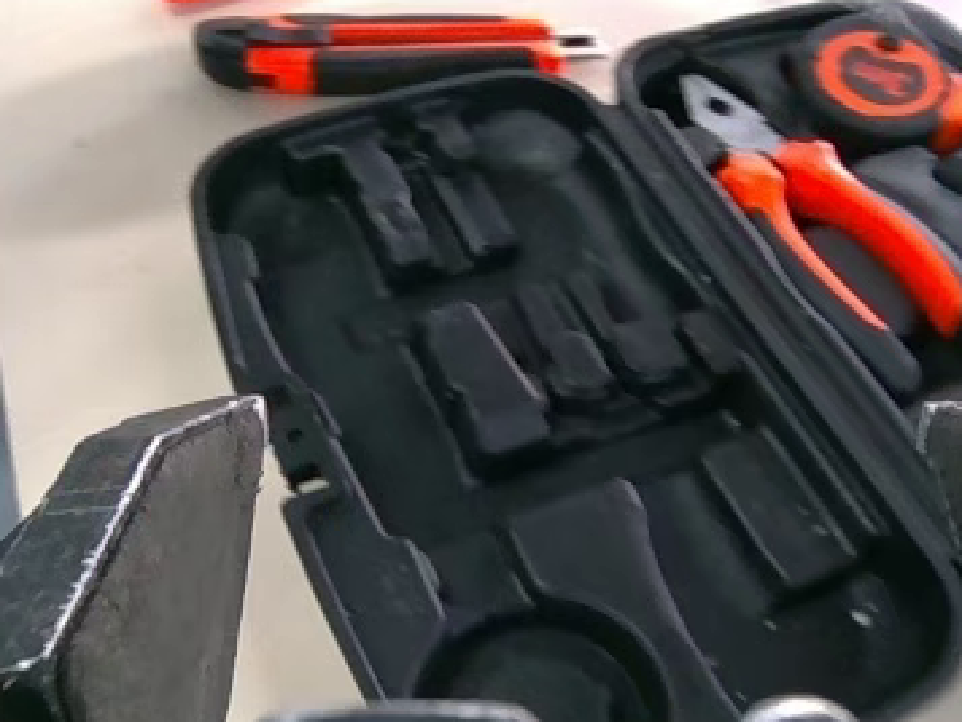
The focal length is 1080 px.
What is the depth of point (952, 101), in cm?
36.4
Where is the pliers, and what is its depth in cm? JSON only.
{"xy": [782, 179], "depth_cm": 33.2}
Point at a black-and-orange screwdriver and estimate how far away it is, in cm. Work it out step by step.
Pixel: (273, 55)
Endpoints: (198, 55), (602, 55)
Size in the image = 602 - 198 = 404 px
Physical size: about 14.6 cm
Depth = focal length * physical size / size in the image = 1080 * 14.6 / 404 = 39.0 cm
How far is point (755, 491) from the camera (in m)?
0.275
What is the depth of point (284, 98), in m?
0.388
